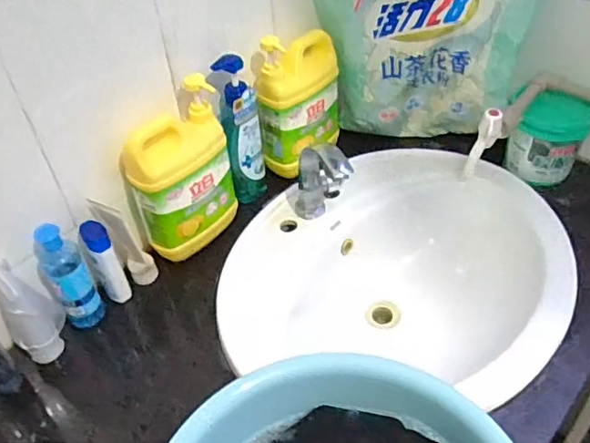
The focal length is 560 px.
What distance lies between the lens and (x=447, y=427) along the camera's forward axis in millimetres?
533

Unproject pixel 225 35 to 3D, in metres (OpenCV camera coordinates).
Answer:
(-0.098, -0.264, 0.797)

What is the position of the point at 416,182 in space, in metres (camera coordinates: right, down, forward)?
(0.198, -0.063, 0.910)

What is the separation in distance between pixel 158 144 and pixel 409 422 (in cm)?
45.2

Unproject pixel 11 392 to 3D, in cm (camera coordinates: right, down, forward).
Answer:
(-34.6, 20.9, 69.1)

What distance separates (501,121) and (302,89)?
0.299 m

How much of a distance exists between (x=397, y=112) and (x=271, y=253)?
358 mm

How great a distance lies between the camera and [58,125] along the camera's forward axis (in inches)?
26.57

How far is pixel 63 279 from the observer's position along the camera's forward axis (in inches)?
27.80

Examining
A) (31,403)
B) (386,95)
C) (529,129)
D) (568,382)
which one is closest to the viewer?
(568,382)

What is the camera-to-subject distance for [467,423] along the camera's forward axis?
1.703 ft

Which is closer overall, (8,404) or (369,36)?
(8,404)

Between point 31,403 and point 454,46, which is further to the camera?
point 454,46

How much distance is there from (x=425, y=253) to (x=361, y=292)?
121 millimetres

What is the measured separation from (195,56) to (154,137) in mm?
136

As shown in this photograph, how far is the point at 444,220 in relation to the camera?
89.5cm

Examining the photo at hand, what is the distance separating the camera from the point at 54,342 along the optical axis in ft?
2.392

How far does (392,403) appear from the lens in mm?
564

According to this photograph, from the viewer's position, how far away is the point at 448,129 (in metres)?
0.999

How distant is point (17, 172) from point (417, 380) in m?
0.507

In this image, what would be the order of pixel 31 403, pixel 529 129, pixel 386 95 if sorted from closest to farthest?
pixel 31 403 < pixel 529 129 < pixel 386 95

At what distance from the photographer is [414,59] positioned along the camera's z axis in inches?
36.20

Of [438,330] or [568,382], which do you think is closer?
[568,382]
